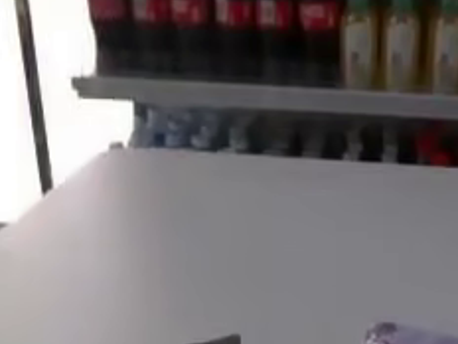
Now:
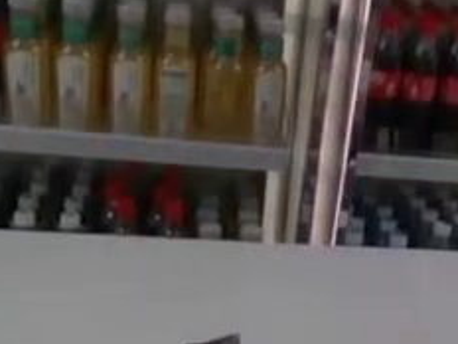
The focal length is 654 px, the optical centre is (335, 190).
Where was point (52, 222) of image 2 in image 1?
hidden
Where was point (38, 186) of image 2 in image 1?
[354, 145]
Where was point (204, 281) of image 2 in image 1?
out of view
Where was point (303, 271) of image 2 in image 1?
out of view
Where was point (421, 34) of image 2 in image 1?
out of view
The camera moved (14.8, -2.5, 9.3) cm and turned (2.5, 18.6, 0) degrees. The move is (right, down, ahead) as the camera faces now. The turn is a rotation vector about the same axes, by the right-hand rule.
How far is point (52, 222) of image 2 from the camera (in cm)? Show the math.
In image 1: hidden, so can't triangulate
Estimated depth ≈ 104.9 cm
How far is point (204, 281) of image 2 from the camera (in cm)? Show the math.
In image 1: out of view, so can't triangulate
Estimated depth ≈ 46.7 cm
